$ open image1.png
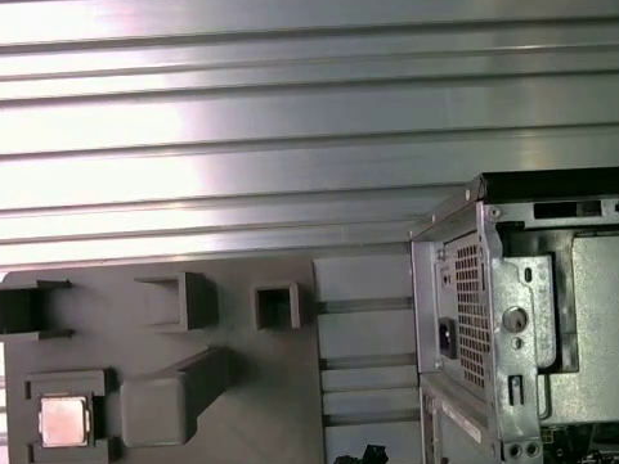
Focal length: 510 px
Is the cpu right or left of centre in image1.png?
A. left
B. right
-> A. left
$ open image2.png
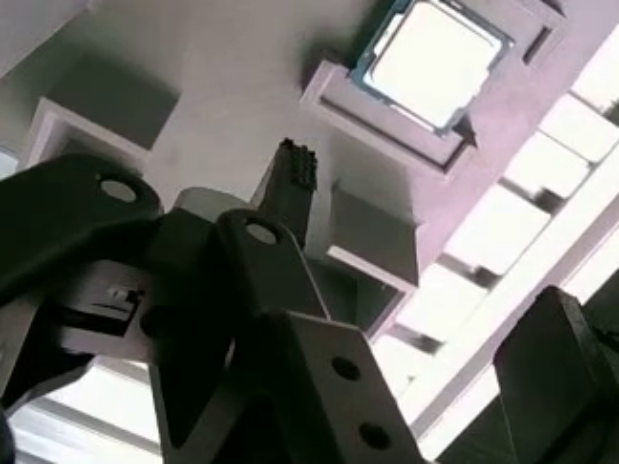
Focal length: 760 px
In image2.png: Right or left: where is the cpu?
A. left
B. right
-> B. right
